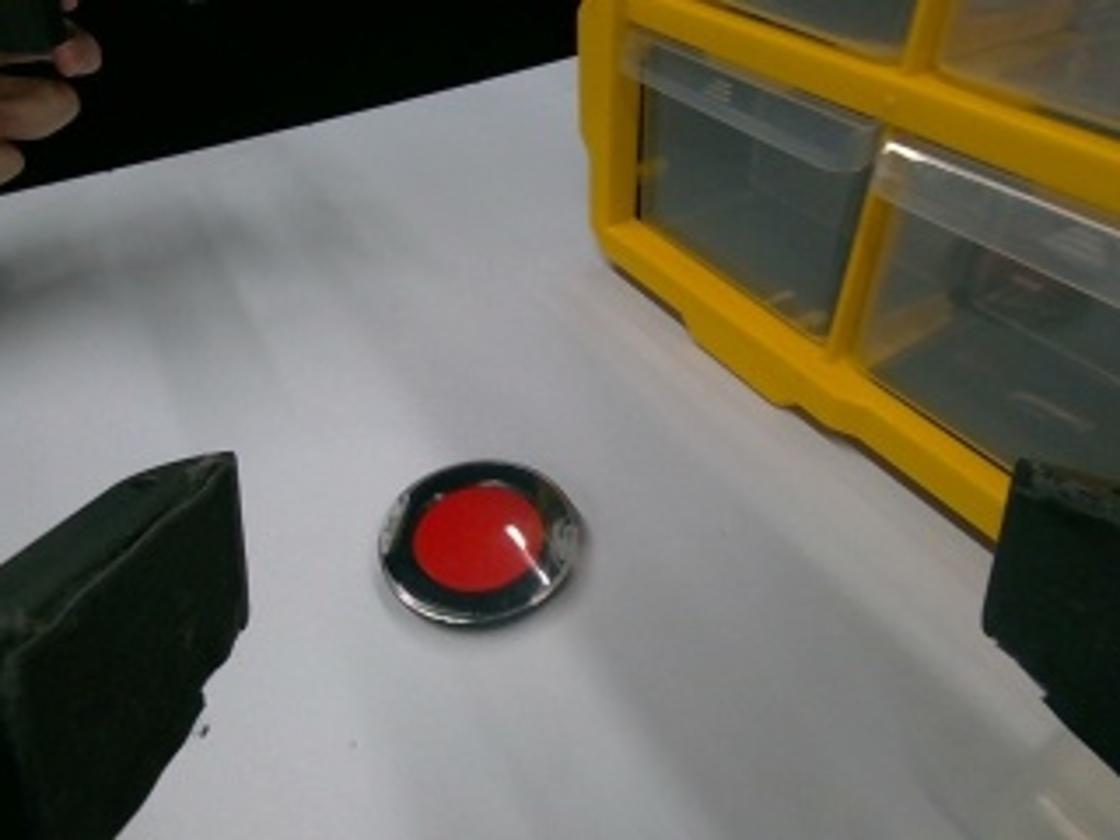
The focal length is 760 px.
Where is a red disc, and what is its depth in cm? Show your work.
Pixel: (481, 530)
Opposite edges: (414, 539), (544, 539)
Span in the image = 544 - 414 = 130 px
Actual span ≈ 4.1 cm
Distance from the camera = focal length × actual span / span in the image = 760 × 4.1 / 130 = 24.0 cm
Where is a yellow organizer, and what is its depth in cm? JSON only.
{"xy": [974, 271], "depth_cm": 21.1}
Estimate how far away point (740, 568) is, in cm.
23.1
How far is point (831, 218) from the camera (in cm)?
24.5
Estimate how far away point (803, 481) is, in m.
0.256
